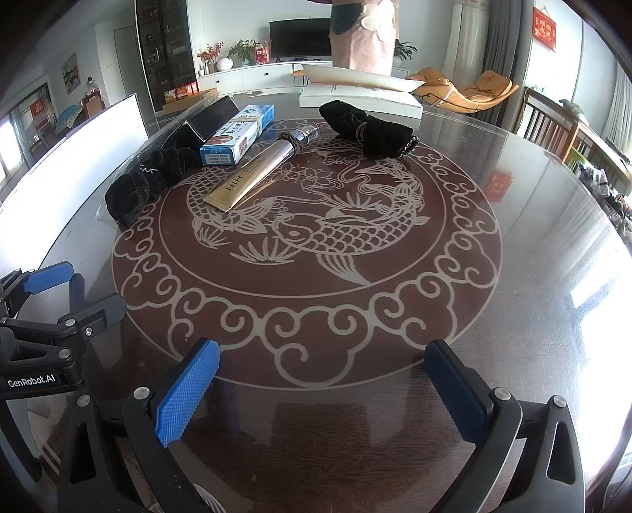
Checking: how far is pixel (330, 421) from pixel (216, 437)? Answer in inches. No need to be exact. 2 inches
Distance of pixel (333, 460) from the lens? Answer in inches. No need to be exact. 3 inches
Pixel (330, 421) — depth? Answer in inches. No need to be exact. 4 inches
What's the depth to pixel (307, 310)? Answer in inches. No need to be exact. 5 inches
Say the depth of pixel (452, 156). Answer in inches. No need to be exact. 10 inches
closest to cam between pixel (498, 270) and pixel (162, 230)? pixel (498, 270)
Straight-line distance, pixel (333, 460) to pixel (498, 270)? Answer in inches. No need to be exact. 6 inches
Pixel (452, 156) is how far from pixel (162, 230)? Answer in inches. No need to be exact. 13 inches
